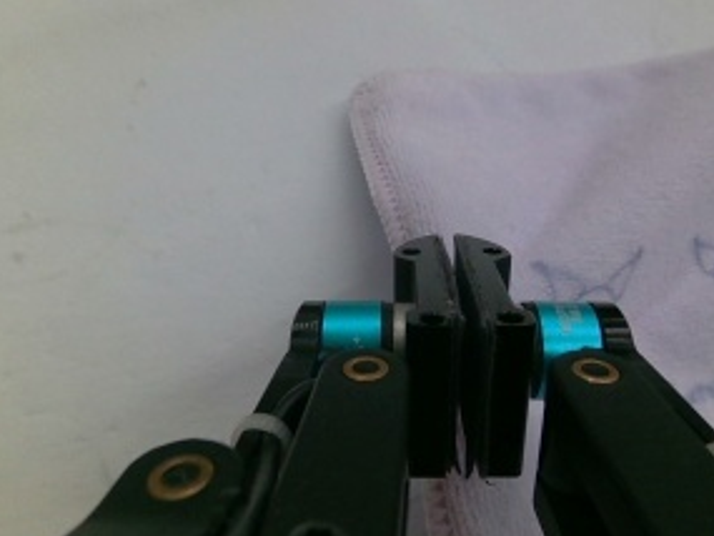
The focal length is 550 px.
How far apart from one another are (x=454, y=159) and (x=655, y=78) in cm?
8.4

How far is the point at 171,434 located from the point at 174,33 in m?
0.127

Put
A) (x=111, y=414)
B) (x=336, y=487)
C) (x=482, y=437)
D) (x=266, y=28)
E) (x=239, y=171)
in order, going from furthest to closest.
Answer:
1. (x=266, y=28)
2. (x=239, y=171)
3. (x=111, y=414)
4. (x=482, y=437)
5. (x=336, y=487)

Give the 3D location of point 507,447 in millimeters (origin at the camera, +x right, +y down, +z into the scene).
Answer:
(22, 27, 80)

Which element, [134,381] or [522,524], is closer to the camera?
[522,524]

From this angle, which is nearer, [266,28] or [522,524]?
[522,524]

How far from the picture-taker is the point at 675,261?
13.4cm

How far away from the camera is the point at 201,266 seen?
13.9cm

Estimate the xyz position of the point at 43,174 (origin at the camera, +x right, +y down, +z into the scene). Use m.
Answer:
(-0.083, -0.025, 0.150)

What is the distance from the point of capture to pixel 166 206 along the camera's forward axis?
0.147m

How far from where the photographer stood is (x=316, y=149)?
0.519ft

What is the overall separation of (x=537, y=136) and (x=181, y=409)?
0.125m

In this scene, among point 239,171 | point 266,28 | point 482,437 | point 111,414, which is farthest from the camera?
point 266,28

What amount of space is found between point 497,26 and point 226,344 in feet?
0.470

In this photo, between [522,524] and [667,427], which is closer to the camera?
[667,427]

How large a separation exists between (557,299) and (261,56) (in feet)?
0.390

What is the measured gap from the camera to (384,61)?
0.579ft

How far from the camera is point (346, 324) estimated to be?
0.084 metres

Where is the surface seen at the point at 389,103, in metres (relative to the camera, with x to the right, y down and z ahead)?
(0.010, -0.049, 0.161)

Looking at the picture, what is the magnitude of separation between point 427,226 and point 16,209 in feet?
0.346

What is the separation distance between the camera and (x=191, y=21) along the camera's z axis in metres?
0.181

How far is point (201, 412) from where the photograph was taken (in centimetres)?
12.2

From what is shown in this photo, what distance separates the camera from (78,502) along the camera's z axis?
11.4 cm
